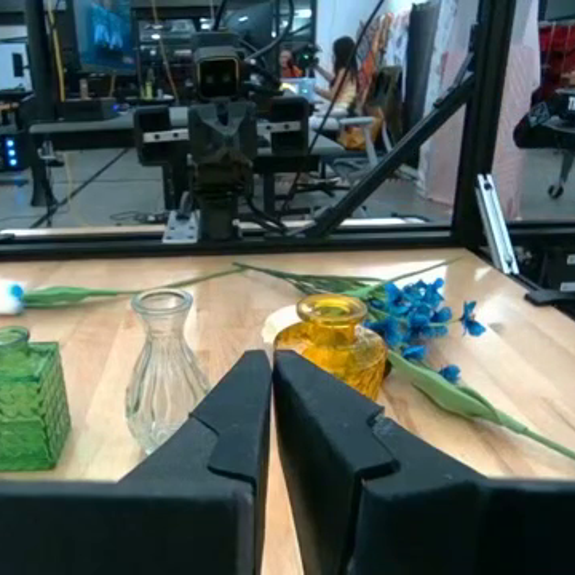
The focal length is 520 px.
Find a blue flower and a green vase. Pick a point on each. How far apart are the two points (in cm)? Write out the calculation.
Blue flower: at (451, 372), depth ≈ 41.3 cm
Green vase: at (11, 382), depth ≈ 31.4 cm
Difference across the image ≈ 31.1 cm
Depth difference = 41.3 - 31.4 = 9.9 cm
Distance = √(difference across the image² + depth difference²) = √(31.1² + 9.9²) = 32.6 cm
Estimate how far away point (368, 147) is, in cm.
348.7
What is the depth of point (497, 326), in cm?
51.3
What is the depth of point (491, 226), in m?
0.683
